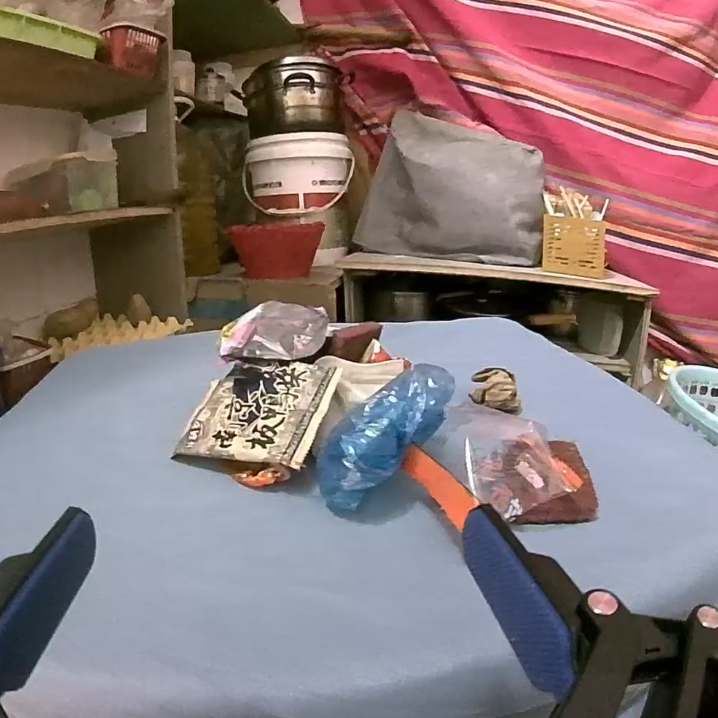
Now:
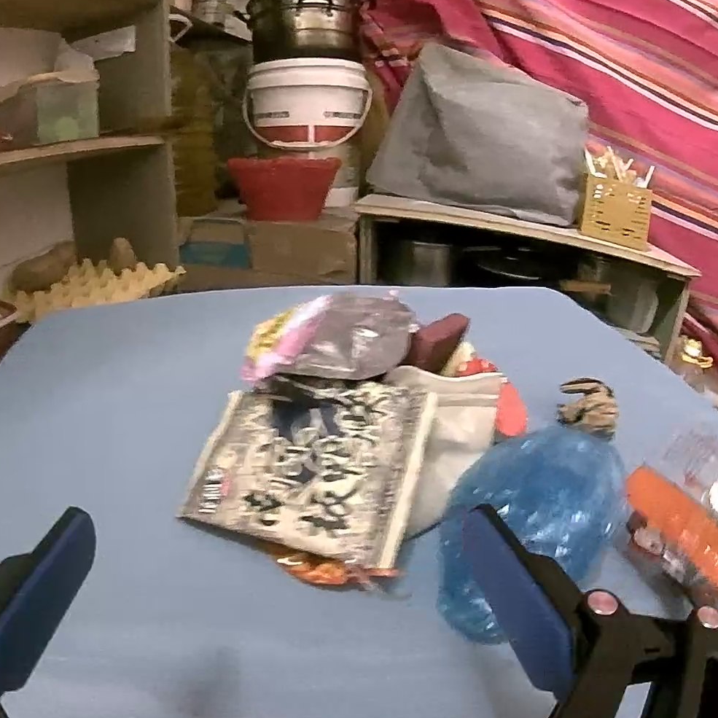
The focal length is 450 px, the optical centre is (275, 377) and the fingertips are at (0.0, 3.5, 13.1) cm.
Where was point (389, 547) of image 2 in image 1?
[299, 453]
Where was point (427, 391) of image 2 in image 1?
[337, 367]
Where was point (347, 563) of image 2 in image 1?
[272, 463]
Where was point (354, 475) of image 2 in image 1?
[281, 415]
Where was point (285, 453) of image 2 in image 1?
[240, 407]
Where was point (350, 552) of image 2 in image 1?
[274, 456]
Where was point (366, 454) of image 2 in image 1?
[290, 403]
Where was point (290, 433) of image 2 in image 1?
[244, 396]
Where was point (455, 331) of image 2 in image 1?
[365, 332]
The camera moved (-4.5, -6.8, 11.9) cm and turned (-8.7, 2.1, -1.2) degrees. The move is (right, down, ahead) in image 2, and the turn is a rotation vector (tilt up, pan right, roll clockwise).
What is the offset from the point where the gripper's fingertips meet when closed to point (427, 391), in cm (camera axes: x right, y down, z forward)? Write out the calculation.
Same point in image 1: (337, 367)
Lens distortion: small
Corrected for the turn = (337, 367) rotated by (8.7, -2.1, 1.2) degrees = (322, 299)
Parallax in x = 322 - 427 = -105 px
Pixels from centre = 322 - 275 = 47 px
Depth = (focal length · move right - pixels from centre · move ahead) / parallax = (450 · (-4.5) - 47 · 11.9) / (-105) = (-2025 - 559.3) / (-105) = -2584.3 / (-105) = 24.6 cm
Right of the camera ≈ 8.7 cm
Down from the camera ≈ 0.8 cm
From the fingertips = (right, down, depth) - fingertips = (8.7, 0.8, 24.6) - (0.0, 3.5, 13.1) = (8.7, -2.7, 11.5) cm
If I closed now, would that point be between the fingertips? no
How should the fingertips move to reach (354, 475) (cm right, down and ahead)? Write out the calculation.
Same point in image 1: (281, 415)
Lens distortion: small
Corrected for the turn = (281, 415) rotated by (8.7, -2.1, 1.2) degrees = (264, 346)
Parallax in y = 346 - 475 = -129 px
Pixels from centre = 346 - 377 = -31 px
Depth = (focal length · move down - pixels from centre · move ahead) / parallax = (450 · (-6.8) - (-31) · 11.9) / (-129) = (-3060 - (-368.9)) / (-129) = -2691.1 / (-129) = 20.9 cm
Right of the camera ≈ 3.8 cm
Down from the camera ≈ 4.7 cm
From the fingertips = (right, down, depth) - fingertips = (3.8, 4.7, 20.9) - (0.0, 3.5, 13.1) = (3.8, 1.2, 7.8) cm
If I closed now, would that point be between the fingertips? no
